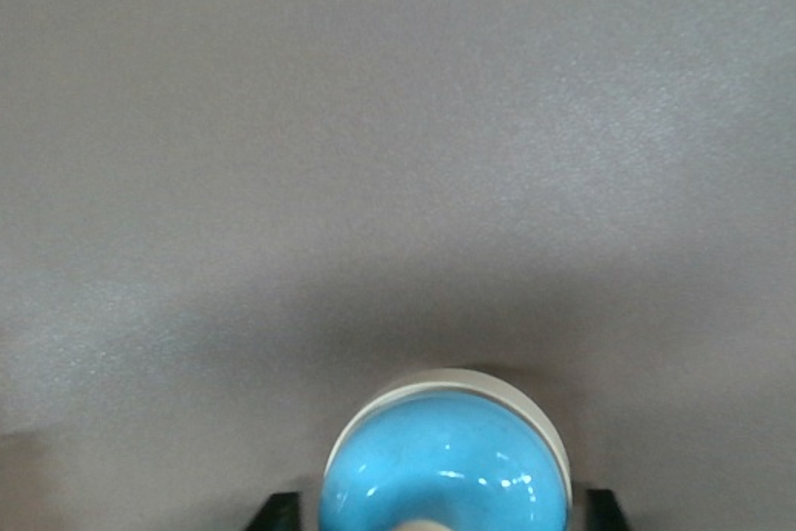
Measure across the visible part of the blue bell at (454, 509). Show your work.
Physical span ≈ 5.5 cm
Edges: (323, 487), (567, 528)
Span in pixels = √((567 − 323)² + (528 − 487)²) = 247 px
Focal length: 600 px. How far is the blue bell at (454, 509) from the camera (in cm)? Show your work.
Depth = focal length × physical span ÷ span in pixels = 600 × 5.5 ÷ 247 = 13.4 cm
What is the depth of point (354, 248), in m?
0.155
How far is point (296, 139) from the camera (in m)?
0.153
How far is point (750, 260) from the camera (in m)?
0.148
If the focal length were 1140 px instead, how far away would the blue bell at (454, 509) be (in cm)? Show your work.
Depth = focal length × physical span ÷ span in pixels = 1140 × 5.5 ÷ 247 = 25.4 cm
